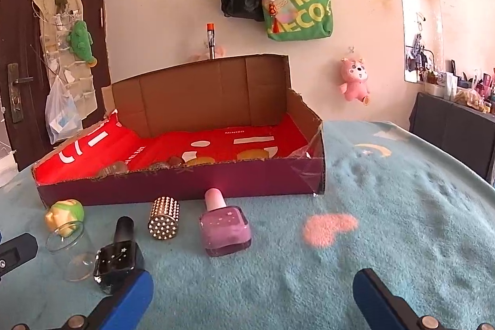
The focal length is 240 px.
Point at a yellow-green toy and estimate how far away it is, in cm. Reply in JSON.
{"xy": [63, 217], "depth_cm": 18.5}
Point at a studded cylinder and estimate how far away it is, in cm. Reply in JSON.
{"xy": [163, 218], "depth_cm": 18.2}
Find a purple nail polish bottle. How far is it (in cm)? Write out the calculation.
Position in the image: (226, 229)
Opposite edges: (200, 226), (244, 215)
Span in the image = √((244 − 200)² + (226 − 215)²) = 45 px
True span ≈ 3.4 cm
Depth = focal length × true span ÷ span in the image = 240 × 3.4 ÷ 45 = 18.1 cm
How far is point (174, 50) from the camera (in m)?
1.108
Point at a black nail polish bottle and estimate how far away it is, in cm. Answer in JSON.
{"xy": [119, 259], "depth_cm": 14.4}
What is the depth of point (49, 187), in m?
0.223
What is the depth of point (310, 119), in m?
0.229
